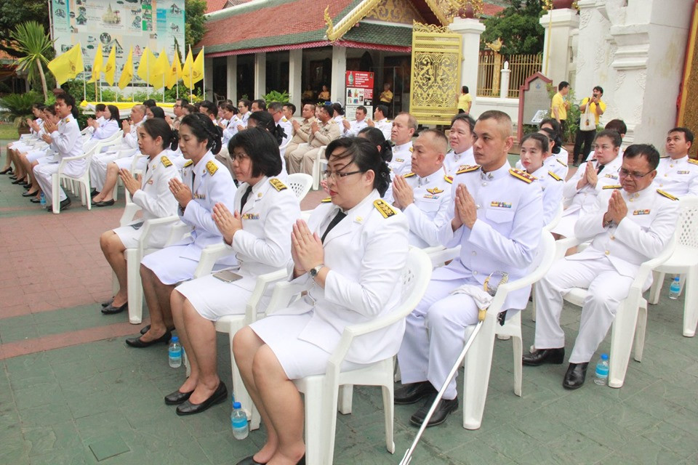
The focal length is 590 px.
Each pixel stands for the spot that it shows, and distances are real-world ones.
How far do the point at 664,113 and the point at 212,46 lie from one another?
18.1m

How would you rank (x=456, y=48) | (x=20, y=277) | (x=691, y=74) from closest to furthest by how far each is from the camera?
(x=20, y=277), (x=691, y=74), (x=456, y=48)

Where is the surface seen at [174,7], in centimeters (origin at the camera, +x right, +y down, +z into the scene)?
(-573, -740, 1947)

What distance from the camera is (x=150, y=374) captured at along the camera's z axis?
3293 mm

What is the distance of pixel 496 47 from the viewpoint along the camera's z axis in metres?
20.8

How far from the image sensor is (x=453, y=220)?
3.18 metres

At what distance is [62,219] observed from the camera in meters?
7.04

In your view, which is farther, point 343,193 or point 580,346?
point 580,346

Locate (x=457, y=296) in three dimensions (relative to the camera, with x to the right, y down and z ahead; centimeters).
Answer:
(54, 32, 296)

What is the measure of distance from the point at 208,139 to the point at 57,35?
17.0 m

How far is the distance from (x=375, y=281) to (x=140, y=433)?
1342 mm

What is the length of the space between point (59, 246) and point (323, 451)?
4528 mm

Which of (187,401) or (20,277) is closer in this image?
(187,401)

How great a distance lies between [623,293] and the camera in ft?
10.8

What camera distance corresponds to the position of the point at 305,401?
93.1 inches

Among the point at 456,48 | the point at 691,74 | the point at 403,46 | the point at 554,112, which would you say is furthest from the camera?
the point at 403,46

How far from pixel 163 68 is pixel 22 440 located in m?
11.0

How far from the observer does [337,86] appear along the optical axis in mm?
18391

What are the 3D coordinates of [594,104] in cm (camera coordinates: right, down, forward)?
(443, -231, 1068)

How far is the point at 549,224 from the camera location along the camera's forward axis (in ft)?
13.5

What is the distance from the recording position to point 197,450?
2.60 m

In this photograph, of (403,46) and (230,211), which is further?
(403,46)

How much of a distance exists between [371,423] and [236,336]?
83 centimetres
